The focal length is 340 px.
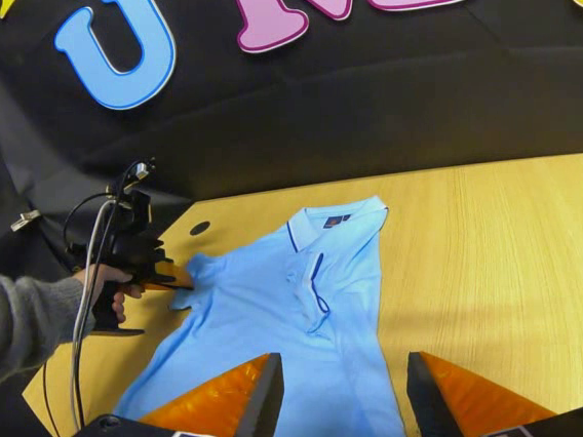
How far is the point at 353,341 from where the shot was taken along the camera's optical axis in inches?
12.12

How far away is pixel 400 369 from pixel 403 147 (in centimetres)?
42.3

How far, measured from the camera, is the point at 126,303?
551 millimetres

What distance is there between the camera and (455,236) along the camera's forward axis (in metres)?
0.374

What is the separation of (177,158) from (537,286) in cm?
70.9

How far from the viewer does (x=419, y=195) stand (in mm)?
498

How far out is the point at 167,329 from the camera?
0.446 metres

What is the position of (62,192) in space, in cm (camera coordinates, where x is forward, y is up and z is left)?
(79.3, 8.1, 67.9)

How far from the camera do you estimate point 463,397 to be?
8.9 centimetres

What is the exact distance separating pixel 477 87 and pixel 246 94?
37.6 centimetres

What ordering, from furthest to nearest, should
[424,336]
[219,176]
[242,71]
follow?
[219,176], [242,71], [424,336]

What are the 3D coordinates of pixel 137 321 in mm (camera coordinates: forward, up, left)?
(485, -193, 264)

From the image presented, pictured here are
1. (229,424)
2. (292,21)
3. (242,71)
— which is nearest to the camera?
(229,424)

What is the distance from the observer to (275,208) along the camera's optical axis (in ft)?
2.191

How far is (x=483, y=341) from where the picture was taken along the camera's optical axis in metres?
0.237

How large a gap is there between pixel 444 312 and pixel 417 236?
14.7 cm

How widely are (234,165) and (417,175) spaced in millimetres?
374

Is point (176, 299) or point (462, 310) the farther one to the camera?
point (176, 299)

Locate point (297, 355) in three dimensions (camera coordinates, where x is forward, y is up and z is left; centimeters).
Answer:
(32.3, -16.5, -0.2)

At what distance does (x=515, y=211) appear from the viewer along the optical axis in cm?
35.4

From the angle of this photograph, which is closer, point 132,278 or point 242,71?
point 132,278

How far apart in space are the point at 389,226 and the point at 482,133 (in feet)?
0.792

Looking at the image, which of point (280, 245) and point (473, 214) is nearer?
point (473, 214)
